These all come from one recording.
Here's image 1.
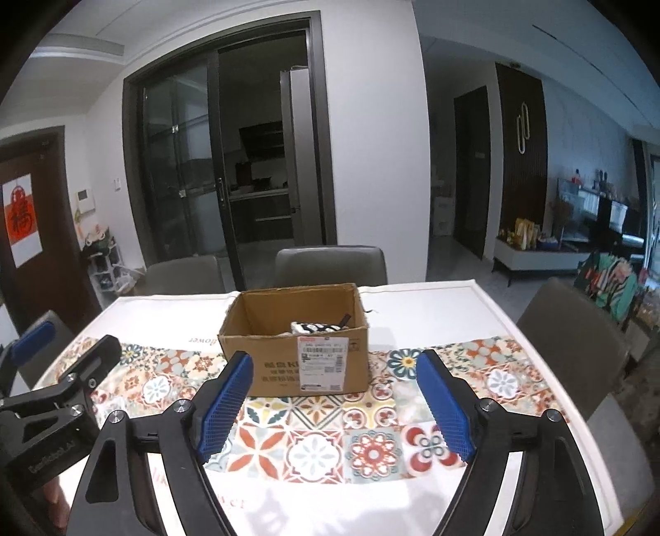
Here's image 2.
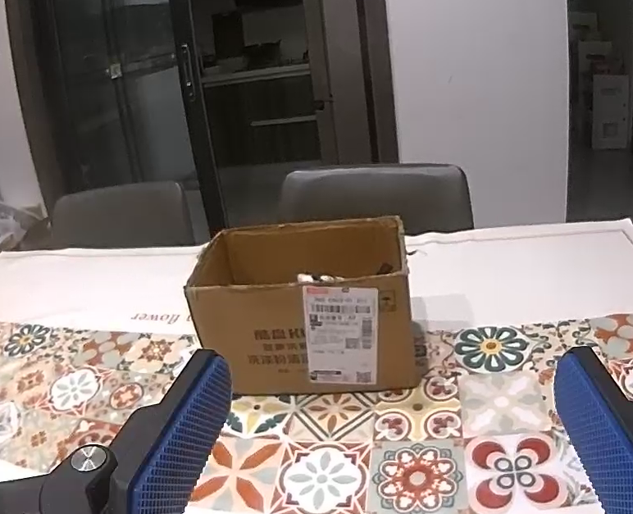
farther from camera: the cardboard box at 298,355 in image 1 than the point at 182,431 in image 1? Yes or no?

Yes.

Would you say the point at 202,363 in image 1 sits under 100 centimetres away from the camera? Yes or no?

Yes.

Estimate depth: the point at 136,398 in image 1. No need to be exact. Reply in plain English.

Depth: 39 centimetres.

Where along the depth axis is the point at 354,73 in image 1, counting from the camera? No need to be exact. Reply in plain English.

109 centimetres or so.

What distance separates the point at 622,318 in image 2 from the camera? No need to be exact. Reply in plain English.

The point at 622,318 in image 2 sits about 57 centimetres away.

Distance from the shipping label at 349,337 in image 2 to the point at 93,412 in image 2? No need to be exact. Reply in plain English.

I get 35 centimetres.

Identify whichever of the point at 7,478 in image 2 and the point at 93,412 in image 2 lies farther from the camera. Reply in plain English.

I think the point at 93,412 in image 2.

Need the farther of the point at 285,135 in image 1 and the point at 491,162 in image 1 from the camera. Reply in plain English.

The point at 491,162 in image 1, by depth.

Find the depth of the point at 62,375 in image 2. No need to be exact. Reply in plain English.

Somewhere near 66 centimetres.

